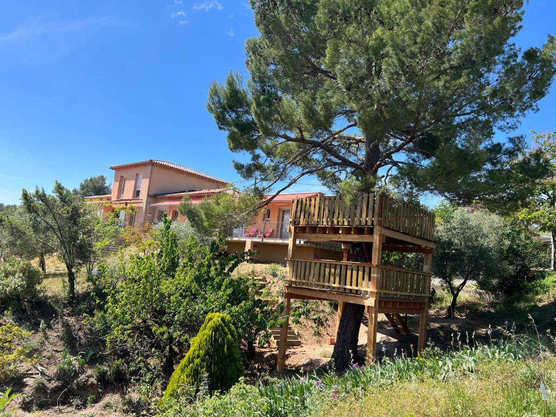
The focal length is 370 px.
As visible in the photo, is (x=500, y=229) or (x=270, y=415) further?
(x=500, y=229)

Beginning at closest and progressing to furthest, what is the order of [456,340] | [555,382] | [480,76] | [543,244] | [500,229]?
1. [555,382]
2. [480,76]
3. [456,340]
4. [500,229]
5. [543,244]

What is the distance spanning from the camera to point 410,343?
12.5 meters

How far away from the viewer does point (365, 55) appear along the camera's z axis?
9094 millimetres

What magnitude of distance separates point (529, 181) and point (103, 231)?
14.6 m

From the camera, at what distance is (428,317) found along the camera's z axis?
1572cm

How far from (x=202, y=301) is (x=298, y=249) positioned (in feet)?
38.5

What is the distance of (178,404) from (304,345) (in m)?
7.95

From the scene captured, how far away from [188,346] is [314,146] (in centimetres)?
657

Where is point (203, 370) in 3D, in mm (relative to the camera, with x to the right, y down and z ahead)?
(-1440, 3149, 7234)

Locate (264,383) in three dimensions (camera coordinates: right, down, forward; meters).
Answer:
(-0.34, 4.51, 9.61)

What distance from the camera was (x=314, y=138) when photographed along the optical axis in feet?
34.9

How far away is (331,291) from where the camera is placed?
32.2 feet

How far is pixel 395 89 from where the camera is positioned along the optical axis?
848cm

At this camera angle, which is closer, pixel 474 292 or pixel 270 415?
pixel 270 415

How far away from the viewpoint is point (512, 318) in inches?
528

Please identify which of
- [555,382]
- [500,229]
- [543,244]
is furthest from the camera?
[543,244]

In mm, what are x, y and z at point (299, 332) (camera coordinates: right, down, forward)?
(829, 4796, 14391)

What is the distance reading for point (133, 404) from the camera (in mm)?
9523

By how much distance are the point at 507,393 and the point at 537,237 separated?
61.5 feet

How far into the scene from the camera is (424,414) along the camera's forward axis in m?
3.76

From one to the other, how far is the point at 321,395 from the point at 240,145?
738 cm

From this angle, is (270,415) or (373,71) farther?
(373,71)
